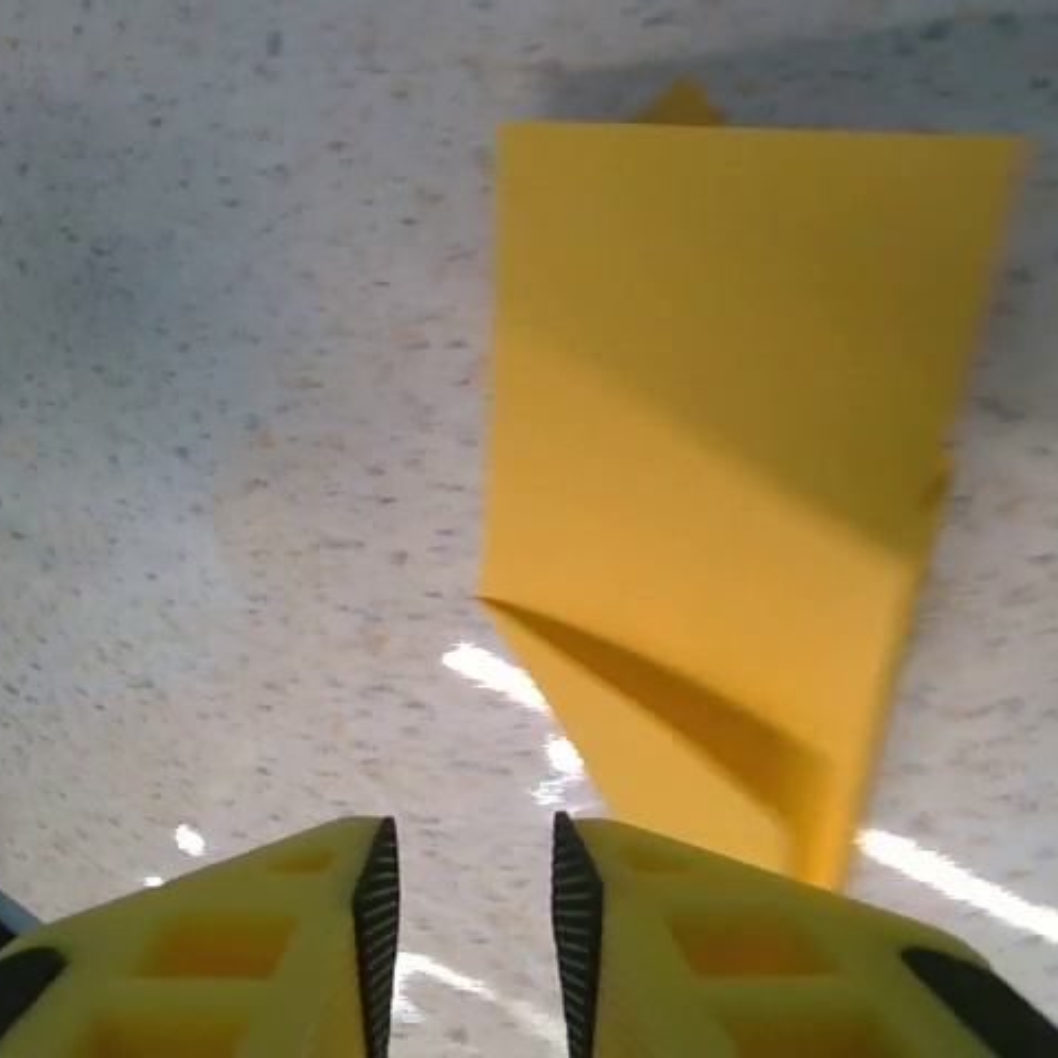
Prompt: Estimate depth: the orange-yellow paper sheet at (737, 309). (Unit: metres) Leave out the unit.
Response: 0.147

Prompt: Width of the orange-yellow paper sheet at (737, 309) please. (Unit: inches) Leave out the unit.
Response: 3.4

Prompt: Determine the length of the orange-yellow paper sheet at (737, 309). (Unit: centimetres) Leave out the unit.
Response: 13.8

